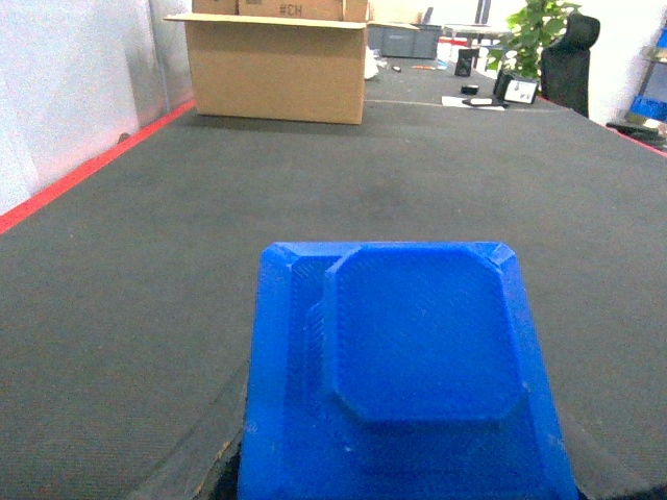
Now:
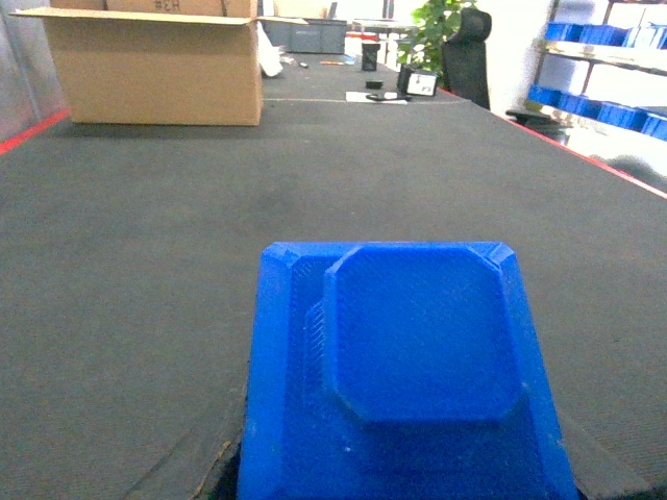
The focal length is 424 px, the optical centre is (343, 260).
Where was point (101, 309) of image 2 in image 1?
[243, 274]
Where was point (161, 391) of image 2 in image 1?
hidden
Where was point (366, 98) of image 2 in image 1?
[462, 103]
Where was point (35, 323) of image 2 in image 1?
[192, 279]
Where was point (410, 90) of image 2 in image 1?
[507, 96]
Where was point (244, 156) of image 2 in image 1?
[350, 152]
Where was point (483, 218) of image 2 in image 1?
[592, 226]
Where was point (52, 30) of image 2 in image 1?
[190, 32]
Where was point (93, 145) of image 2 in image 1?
[216, 134]
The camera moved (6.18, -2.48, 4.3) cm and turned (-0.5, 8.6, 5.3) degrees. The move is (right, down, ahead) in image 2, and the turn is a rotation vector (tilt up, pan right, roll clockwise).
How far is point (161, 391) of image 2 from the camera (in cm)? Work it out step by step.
Same point in image 1: hidden, so can't triangulate
Depth by eye ~ 35.4 cm
